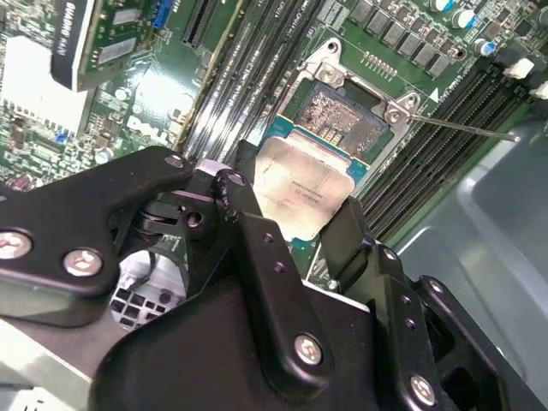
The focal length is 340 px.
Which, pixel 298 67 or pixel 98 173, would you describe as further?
pixel 298 67

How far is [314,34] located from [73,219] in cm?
15.9

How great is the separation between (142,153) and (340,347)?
0.078 meters

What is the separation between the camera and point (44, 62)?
0.186 m

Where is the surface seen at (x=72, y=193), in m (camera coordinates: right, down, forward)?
(-0.045, -0.002, 0.075)

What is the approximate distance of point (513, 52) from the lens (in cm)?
16.7

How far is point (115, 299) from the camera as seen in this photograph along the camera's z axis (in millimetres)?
289

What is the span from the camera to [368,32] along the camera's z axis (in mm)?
180

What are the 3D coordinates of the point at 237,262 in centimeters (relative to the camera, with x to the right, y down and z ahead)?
(-0.9, 1.5, 8.7)

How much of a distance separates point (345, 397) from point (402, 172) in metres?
0.180

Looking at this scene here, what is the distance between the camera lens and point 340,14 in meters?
0.176

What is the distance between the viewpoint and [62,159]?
0.228m

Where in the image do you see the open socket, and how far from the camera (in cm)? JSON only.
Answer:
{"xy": [342, 116], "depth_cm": 20.1}

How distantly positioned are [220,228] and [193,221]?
0.013m

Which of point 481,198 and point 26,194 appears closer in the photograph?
point 26,194

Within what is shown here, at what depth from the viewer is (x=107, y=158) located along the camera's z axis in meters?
0.219

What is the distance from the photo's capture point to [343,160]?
144 millimetres

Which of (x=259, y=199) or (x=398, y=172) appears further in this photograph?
(x=398, y=172)
